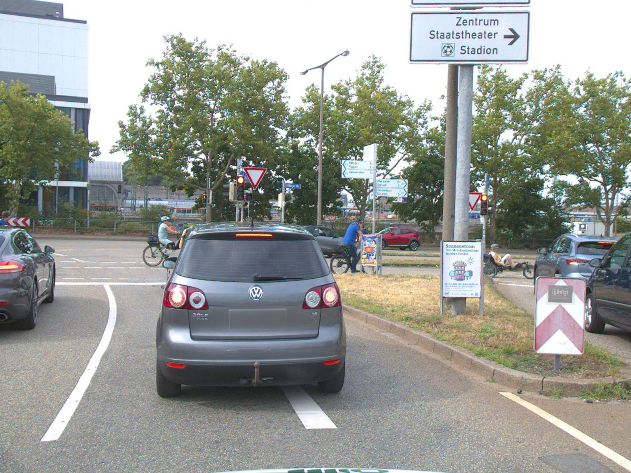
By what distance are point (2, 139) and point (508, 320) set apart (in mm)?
39345

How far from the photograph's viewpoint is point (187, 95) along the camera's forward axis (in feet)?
135

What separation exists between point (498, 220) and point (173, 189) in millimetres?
27240

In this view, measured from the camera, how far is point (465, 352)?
738 centimetres

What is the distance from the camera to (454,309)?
34.9 feet

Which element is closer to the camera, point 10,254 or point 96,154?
point 10,254

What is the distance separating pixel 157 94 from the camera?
134 ft

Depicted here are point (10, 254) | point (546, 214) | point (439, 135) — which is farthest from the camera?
point (546, 214)

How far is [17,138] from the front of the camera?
3859cm

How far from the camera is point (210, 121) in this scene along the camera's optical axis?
4744 centimetres

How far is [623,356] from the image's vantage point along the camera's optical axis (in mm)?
8269

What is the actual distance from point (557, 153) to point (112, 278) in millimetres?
41498

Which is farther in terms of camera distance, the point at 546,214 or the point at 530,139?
the point at 546,214

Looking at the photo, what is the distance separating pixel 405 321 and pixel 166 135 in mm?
36091

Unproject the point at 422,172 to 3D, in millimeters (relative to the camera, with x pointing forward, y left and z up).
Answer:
(49601, -8316, 4780)

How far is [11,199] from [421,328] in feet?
127

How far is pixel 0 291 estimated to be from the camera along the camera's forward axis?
26.6ft

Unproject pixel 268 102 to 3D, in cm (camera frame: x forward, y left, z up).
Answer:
(4161, 306, 838)

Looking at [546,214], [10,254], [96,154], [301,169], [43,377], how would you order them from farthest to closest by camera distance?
[546,214] → [301,169] → [96,154] → [10,254] → [43,377]

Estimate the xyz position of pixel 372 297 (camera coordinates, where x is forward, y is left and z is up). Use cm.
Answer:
(1273, -114, -115)

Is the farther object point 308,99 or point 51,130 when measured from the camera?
point 308,99

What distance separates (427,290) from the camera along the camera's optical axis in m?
14.6

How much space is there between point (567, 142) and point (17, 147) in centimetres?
3895
